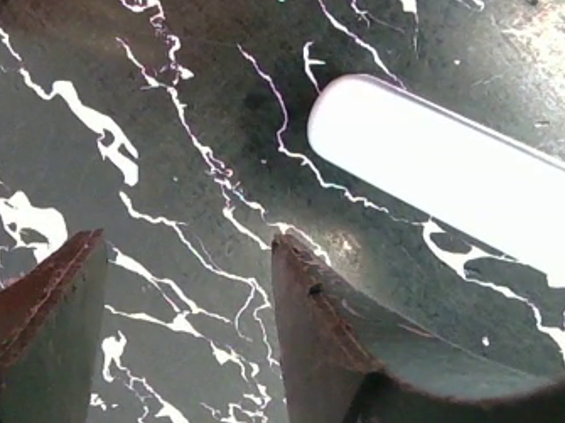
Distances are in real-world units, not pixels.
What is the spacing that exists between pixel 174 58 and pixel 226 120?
0.031 meters

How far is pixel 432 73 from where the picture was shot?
0.761 ft

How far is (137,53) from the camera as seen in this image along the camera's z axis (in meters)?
0.247

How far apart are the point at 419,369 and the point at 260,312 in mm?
188

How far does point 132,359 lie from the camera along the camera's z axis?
0.277m

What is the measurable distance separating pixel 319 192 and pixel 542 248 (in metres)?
0.082

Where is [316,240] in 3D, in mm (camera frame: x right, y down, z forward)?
(12, 10, 252)

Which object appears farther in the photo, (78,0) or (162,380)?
(162,380)

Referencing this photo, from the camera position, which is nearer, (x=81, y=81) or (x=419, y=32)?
(x=419, y=32)

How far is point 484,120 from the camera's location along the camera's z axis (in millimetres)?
233

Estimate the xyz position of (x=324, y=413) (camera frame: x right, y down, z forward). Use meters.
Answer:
(0.006, 0.029, 0.098)

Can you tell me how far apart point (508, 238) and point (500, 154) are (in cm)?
2.4

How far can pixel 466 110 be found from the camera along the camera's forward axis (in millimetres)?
233

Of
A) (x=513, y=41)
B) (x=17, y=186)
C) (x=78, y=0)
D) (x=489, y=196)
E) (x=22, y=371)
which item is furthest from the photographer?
(x=17, y=186)

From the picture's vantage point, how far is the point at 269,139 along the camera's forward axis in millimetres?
246

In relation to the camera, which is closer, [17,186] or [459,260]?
[459,260]

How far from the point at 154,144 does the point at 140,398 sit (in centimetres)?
11.0

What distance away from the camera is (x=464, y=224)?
0.197m

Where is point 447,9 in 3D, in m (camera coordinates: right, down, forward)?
(0.055, -0.069, 0.226)

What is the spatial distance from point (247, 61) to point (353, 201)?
0.065 m

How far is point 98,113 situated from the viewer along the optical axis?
0.837 ft

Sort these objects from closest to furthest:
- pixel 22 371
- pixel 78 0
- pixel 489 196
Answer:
pixel 22 371 < pixel 489 196 < pixel 78 0

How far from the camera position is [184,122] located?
250mm
